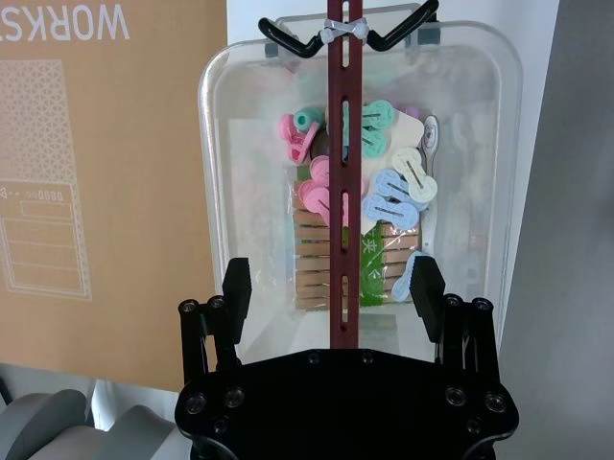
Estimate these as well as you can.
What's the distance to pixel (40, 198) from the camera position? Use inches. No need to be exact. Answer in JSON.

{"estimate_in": 20}

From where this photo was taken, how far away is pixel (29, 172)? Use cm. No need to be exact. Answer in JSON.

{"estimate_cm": 51}

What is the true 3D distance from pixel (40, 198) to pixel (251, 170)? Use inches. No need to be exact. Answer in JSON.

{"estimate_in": 13}

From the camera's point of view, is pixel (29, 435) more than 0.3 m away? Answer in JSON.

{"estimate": true}

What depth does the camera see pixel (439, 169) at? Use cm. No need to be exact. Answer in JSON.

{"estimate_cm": 35}

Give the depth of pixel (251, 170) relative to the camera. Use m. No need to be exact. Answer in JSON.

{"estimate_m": 0.37}

